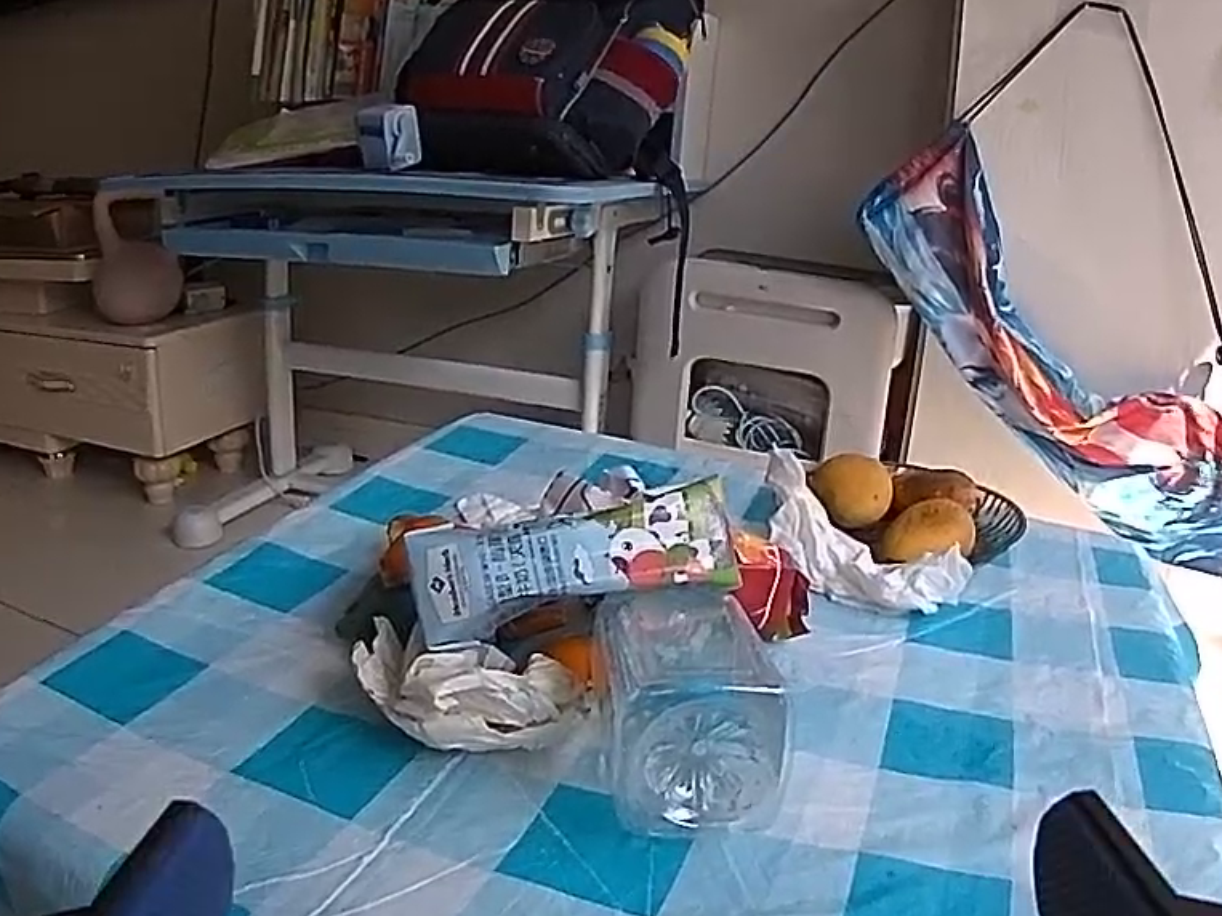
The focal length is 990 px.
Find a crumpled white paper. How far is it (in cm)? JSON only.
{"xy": [474, 705], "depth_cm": 33.1}
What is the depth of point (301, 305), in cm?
173.1
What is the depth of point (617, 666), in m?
0.324
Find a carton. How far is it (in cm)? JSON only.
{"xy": [578, 561], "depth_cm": 36.0}
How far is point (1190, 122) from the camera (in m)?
0.992
